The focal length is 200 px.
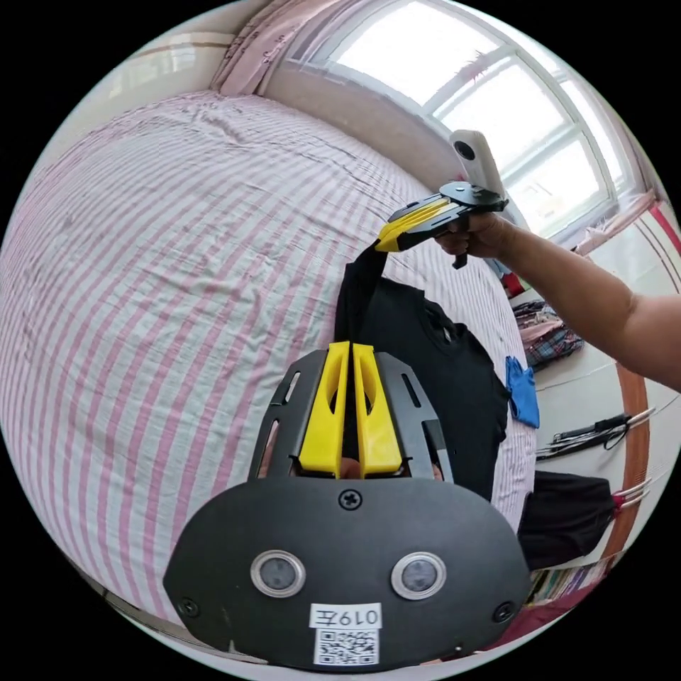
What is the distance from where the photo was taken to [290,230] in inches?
13.75

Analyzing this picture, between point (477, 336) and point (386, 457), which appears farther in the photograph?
point (477, 336)

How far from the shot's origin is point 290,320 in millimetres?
287

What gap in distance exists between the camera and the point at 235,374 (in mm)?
225

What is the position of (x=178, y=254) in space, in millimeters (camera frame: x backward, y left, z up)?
(-223, 257, 142)

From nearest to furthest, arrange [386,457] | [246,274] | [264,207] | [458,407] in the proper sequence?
[386,457] < [246,274] < [264,207] < [458,407]

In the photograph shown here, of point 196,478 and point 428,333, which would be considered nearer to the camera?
point 196,478

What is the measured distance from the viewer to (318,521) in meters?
0.040

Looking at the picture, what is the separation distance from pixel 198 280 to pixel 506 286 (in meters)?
2.520

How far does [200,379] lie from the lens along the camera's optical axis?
0.201 meters

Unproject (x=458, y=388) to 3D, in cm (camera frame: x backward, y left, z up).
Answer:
(-41.5, -26.9, -9.9)

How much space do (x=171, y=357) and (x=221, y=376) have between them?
0.230 ft

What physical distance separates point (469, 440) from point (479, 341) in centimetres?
29.8

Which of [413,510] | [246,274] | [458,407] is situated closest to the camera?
[413,510]

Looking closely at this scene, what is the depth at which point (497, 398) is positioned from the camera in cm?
49.8

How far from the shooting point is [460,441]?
0.359m

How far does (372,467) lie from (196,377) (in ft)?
0.766

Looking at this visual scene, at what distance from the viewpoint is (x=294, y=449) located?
0.212 ft

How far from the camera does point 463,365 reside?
18.03 inches

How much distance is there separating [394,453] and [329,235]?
0.439 meters

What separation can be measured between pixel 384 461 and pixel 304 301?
0.283 metres

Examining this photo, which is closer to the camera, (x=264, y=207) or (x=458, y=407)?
(x=264, y=207)

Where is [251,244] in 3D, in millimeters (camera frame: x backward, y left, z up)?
(-295, 160, 176)
